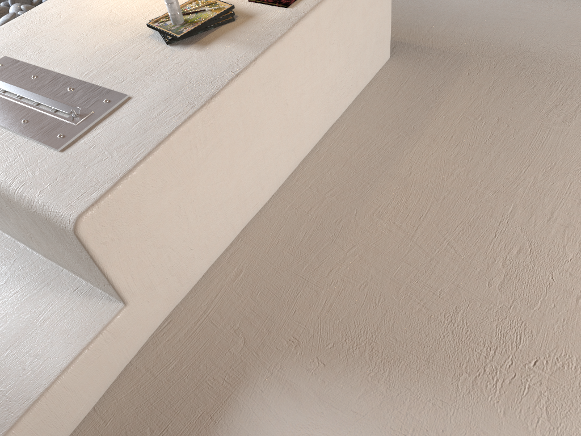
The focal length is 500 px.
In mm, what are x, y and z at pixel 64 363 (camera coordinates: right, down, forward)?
(-650, 422, 1450)

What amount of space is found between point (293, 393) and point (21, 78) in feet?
4.82

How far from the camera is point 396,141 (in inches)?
86.8

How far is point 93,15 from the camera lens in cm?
214

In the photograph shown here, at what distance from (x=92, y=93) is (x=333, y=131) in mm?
1061

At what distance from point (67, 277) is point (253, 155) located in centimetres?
77

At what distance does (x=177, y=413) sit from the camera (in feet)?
4.98

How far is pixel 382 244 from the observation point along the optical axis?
184cm

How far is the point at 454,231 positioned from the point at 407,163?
0.40 meters

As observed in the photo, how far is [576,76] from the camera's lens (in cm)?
233

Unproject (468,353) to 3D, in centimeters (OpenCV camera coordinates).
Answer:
(54, 41, 152)

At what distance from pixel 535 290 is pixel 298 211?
888 mm

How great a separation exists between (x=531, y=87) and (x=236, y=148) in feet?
4.79

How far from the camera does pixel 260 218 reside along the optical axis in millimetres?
2010

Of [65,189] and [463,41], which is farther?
[463,41]

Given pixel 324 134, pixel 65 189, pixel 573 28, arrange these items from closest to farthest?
pixel 65 189
pixel 324 134
pixel 573 28

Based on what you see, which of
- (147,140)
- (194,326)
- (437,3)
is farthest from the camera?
(437,3)

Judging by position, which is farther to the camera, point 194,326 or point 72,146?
point 194,326

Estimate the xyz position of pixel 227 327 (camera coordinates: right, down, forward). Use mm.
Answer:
(-213, 373, 1693)

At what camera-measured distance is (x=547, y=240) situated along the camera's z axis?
1.75 metres

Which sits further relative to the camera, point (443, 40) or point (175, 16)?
point (443, 40)

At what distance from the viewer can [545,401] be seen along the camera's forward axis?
139 centimetres

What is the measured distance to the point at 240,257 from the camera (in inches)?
74.4
